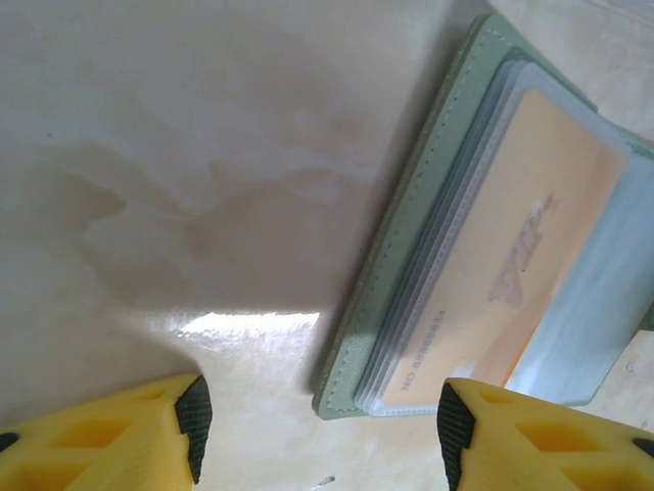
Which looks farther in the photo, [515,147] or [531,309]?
[531,309]

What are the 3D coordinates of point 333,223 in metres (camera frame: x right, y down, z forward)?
(0.003, -0.006, 0.094)

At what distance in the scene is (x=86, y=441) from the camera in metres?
0.070

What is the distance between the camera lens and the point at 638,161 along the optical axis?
0.134 meters

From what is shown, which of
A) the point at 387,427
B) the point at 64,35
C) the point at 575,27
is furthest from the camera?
the point at 387,427

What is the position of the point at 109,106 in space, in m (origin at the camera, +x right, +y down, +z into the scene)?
(-0.035, -0.024, 0.066)

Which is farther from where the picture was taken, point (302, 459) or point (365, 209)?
point (302, 459)

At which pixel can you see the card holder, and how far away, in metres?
[410, 225], 0.097 metres

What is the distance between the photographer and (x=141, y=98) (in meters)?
0.068

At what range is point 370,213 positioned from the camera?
0.322ft

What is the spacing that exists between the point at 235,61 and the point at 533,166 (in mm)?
75

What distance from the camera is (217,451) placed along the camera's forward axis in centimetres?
10.3

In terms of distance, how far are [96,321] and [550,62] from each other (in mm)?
127

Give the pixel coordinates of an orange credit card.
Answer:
(522, 256)

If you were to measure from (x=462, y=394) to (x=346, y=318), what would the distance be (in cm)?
3.4

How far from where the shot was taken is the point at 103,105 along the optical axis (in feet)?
0.217

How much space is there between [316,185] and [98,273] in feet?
0.154

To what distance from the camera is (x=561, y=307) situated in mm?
144

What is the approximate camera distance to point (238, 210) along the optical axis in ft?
0.272
